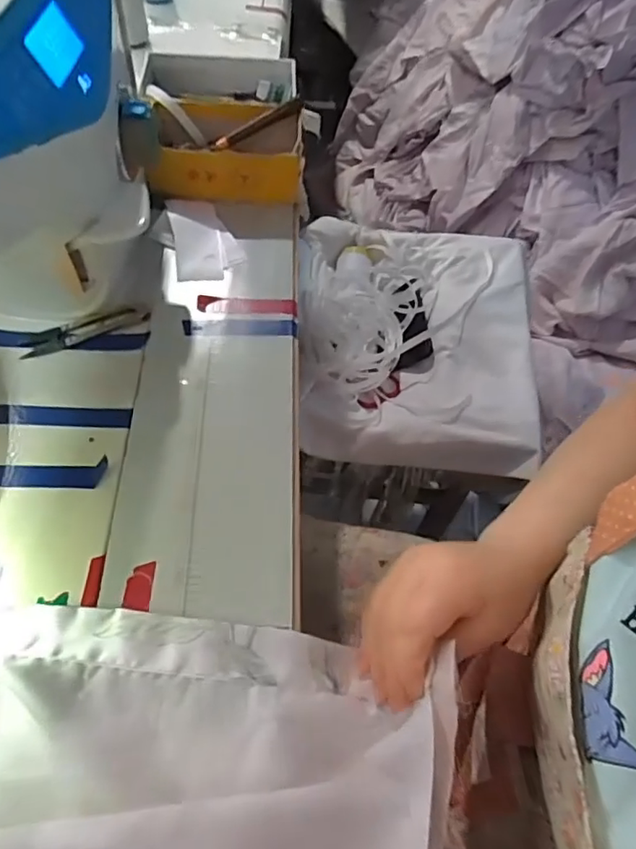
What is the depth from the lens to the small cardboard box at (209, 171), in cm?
54.4
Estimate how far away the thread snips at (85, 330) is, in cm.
45.6
